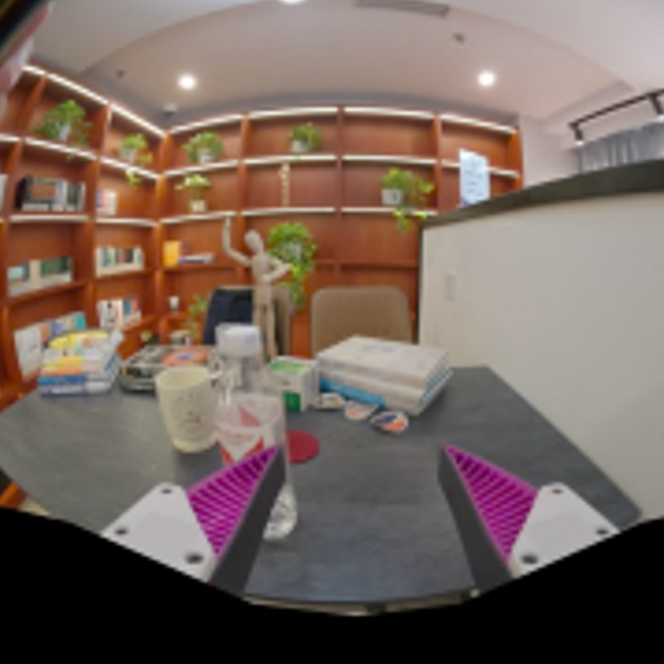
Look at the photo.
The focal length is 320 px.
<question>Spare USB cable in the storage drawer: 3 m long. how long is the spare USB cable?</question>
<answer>3 m</answer>
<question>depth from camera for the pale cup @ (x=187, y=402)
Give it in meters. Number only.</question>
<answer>0.423</answer>
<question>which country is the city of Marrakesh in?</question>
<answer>Morocco</answer>
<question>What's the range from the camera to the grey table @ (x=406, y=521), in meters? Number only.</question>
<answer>0.316</answer>
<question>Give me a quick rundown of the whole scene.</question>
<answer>A gripper with two magenta-ribbed fingers is over a dark grey table holding a clear bottle, a pale mug, stacks of books and a small white and green box. A jointed wooden mannequin stands among them with one arm raised. Behind are chairs and wooden shelves with books and potted plants.</answer>
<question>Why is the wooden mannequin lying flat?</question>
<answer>It isn't lying flat, it's standing upright with one arm raised.</answer>
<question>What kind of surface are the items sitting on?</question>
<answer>They're on a dark grey tabletop.</answer>
